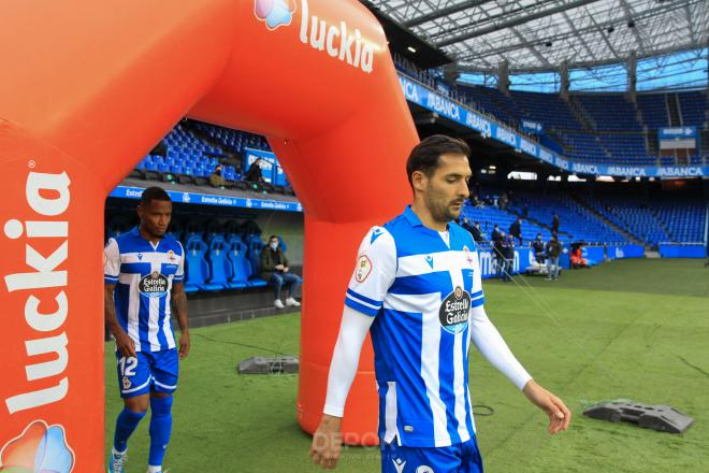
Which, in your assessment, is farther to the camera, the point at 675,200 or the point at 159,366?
the point at 675,200

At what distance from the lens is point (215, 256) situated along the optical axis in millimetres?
9859

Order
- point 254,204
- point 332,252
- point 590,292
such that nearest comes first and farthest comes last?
point 332,252
point 254,204
point 590,292

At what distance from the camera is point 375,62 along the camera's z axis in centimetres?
312

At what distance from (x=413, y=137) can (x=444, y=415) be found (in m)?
2.25

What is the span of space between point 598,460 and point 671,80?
4562 centimetres

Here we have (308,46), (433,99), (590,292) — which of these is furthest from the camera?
(433,99)

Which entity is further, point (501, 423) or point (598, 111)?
point (598, 111)

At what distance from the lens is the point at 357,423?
142 inches

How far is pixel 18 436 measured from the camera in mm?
1451

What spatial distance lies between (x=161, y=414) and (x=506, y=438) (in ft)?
8.55

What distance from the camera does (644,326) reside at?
8.39m

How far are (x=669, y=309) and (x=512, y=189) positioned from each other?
2439cm

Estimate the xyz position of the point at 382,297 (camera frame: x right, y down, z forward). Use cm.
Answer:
(11, 23, 179)

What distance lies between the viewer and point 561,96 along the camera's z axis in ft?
129

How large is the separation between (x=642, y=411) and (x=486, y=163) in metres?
28.8

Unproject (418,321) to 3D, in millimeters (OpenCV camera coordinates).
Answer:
(238, 318, 1784)

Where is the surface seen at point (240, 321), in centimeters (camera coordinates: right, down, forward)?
(-216, 161, 905)

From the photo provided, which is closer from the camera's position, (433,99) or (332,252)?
(332,252)

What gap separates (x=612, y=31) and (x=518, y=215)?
1280 centimetres

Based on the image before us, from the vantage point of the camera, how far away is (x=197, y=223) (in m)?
10.0

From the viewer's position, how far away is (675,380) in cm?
541

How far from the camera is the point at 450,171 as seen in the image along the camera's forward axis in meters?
1.82
